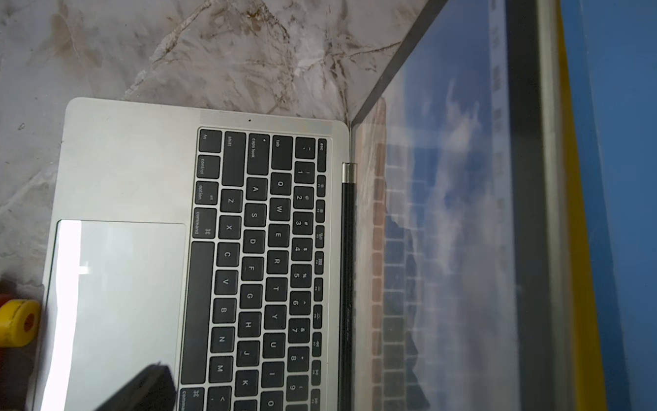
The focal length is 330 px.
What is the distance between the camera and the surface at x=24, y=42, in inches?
Estimated at 9.7 in.

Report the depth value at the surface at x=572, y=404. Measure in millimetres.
69 mm or so.

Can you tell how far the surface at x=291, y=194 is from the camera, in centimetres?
Roughly 26.9 cm from the viewpoint.

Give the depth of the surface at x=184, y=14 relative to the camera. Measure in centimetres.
27.2 cm, roughly.

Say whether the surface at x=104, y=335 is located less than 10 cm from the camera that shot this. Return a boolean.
False

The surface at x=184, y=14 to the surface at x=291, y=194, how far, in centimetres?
~16.8 cm

